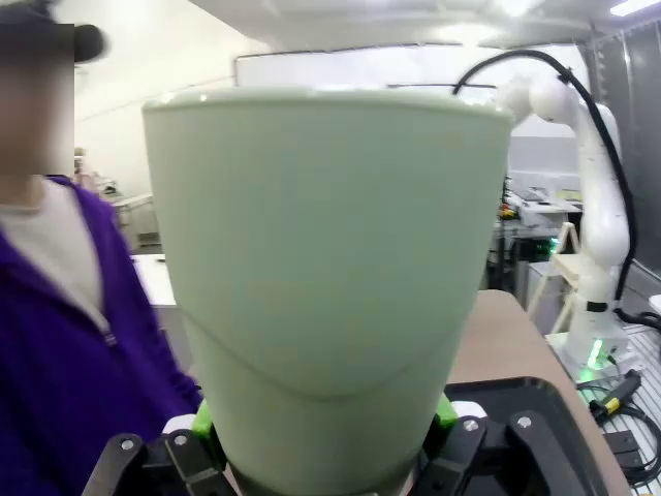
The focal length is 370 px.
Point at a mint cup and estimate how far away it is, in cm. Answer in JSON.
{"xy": [326, 217], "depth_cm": 5.9}
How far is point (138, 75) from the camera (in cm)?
370.7
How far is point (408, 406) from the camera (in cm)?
8.3
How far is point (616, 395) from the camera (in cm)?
59.9
